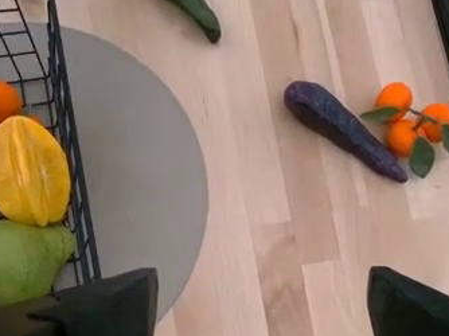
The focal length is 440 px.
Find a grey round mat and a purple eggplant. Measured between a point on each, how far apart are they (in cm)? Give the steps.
Grey round mat: pixel (144, 176), depth ≈ 46.1 cm
Purple eggplant: pixel (346, 129), depth ≈ 47.2 cm
Offset across the image ≈ 22.3 cm
Depth offset = 47.2 − 46.1 = 1.1 cm
Total distance = √(offset across the image² + depth offset²) = √(22.3² + 1.1²) = 22.3 cm
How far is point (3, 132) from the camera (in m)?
0.376
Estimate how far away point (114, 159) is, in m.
0.461
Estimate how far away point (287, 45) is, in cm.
51.4
